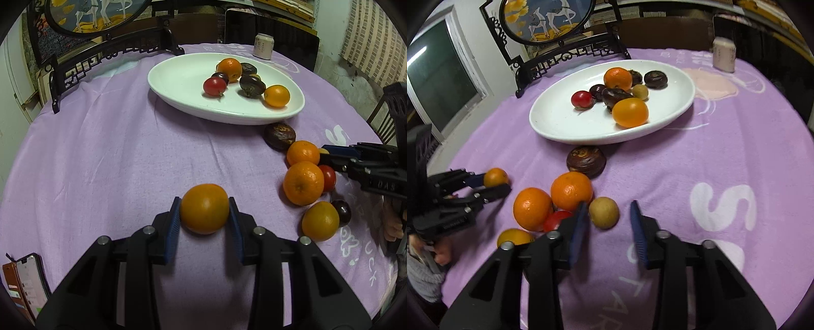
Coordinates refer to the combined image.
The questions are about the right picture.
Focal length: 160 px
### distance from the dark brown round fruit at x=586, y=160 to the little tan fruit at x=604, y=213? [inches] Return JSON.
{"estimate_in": 2.2}

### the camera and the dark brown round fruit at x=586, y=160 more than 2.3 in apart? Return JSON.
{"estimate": true}

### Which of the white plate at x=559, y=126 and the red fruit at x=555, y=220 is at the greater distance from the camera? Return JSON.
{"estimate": "white plate"}

